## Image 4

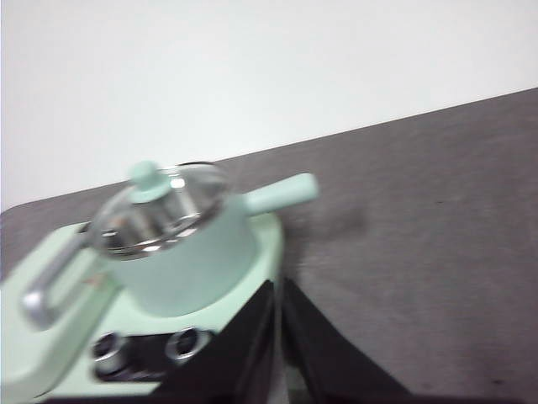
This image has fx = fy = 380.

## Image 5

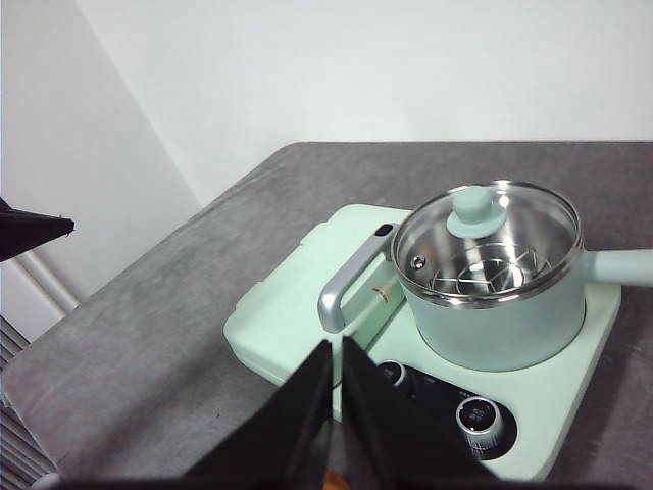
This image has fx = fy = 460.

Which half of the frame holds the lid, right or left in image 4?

Left

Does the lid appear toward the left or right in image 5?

Right

